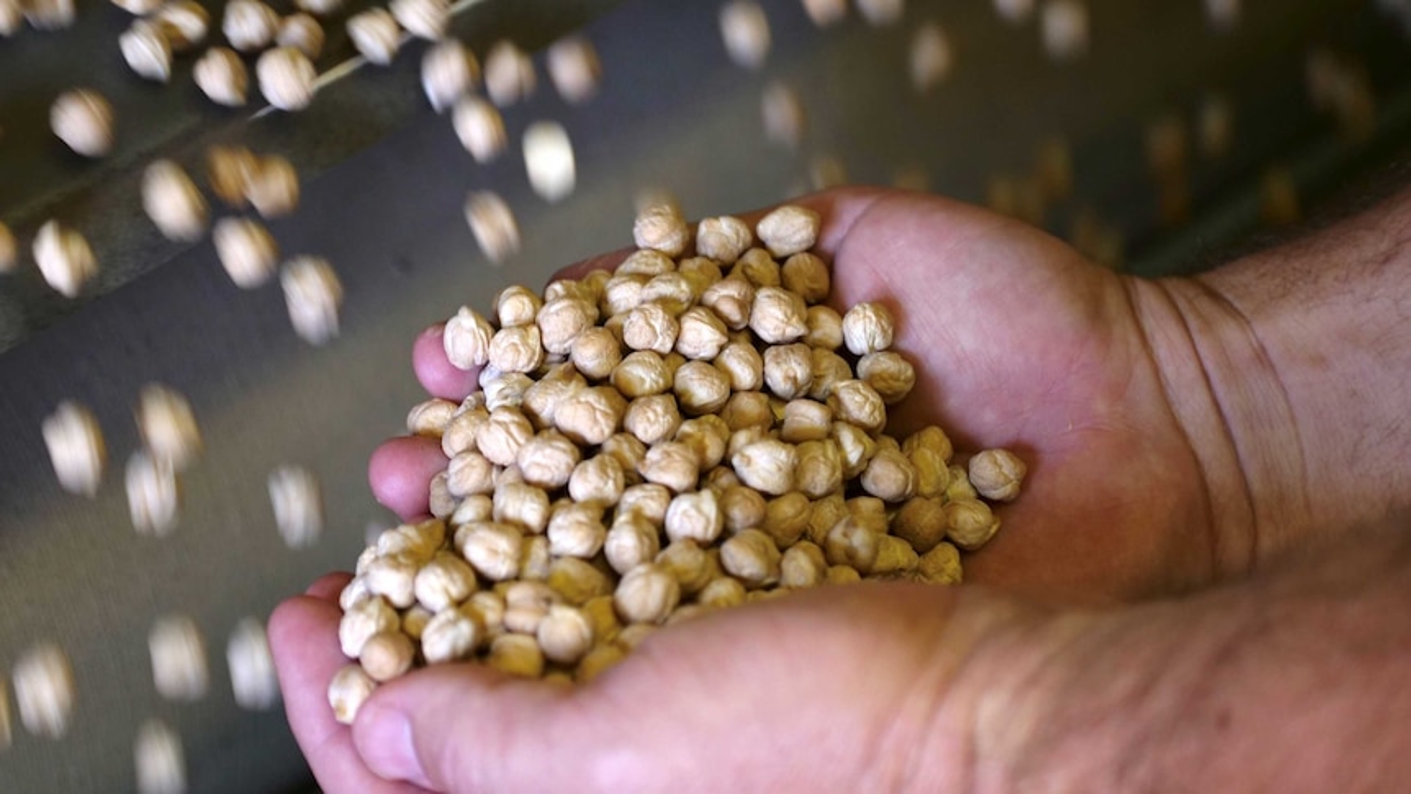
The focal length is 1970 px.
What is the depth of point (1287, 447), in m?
0.26
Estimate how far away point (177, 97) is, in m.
0.27
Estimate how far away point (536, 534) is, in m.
0.22
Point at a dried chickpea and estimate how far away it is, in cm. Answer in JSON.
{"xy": [76, 447], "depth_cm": 26.5}
